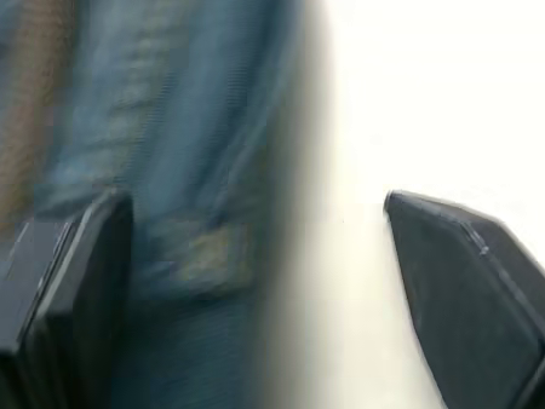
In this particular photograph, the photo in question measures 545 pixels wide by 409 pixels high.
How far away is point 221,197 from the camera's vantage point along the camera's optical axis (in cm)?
9.5

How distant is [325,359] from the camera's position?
0.094m

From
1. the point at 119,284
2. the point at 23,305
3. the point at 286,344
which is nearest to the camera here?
the point at 23,305

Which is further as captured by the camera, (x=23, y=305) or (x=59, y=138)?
(x=59, y=138)

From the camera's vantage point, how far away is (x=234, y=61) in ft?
0.371

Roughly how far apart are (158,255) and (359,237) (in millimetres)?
42

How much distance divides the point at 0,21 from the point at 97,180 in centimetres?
7.8

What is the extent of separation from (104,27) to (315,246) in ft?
0.280

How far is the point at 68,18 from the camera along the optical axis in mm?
133

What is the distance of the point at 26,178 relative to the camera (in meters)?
0.111

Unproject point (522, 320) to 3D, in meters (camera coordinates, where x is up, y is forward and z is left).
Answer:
(-0.014, 0.061, -0.030)

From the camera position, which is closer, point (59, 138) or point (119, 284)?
point (119, 284)

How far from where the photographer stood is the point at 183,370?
0.082 meters

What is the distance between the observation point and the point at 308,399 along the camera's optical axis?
91 millimetres

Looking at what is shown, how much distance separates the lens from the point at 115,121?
0.113 m

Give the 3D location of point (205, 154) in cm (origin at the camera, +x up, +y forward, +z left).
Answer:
(1.1, 10.2, 1.5)

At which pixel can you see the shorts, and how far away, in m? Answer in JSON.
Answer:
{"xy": [181, 94], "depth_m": 0.112}

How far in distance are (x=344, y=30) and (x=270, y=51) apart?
28mm
